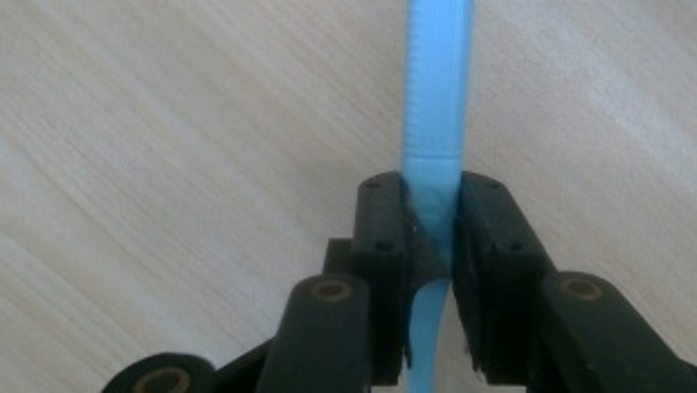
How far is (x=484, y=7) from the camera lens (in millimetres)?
122

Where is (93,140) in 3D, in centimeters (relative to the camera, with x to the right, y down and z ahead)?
(-7.2, -1.6, 14.3)

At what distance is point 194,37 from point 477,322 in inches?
4.17

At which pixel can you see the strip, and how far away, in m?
(437, 55), 0.080 m

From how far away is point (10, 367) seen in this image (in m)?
0.161

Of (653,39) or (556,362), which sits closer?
(556,362)

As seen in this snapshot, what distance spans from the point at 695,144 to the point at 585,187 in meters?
0.030

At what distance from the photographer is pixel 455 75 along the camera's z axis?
0.080 meters

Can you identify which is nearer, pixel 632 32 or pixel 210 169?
pixel 632 32

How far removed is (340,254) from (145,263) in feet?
0.282

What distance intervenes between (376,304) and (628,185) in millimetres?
89

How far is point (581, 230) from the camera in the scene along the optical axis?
129 millimetres

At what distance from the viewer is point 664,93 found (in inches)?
4.72

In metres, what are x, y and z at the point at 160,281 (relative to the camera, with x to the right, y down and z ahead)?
(-0.055, 0.025, 0.148)

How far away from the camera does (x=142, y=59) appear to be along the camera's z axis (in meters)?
0.137

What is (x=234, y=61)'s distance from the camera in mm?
134

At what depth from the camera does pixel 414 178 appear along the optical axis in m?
0.087
